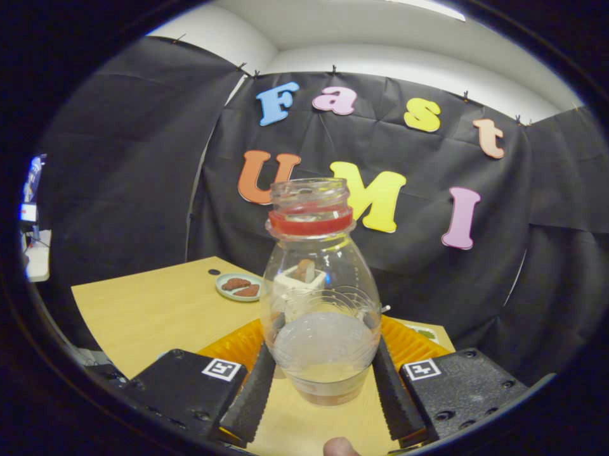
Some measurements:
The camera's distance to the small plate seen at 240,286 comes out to 72.0 centimeters.
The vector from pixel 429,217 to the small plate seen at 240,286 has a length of 79.8 centimeters.
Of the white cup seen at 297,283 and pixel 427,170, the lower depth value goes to the white cup seen at 297,283.
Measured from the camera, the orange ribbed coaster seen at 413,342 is 8.5 centimeters away.
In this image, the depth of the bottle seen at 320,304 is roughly 8.1 centimeters.
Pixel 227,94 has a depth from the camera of 110.9 centimeters.
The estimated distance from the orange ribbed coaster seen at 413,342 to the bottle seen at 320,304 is 6.2 centimeters.
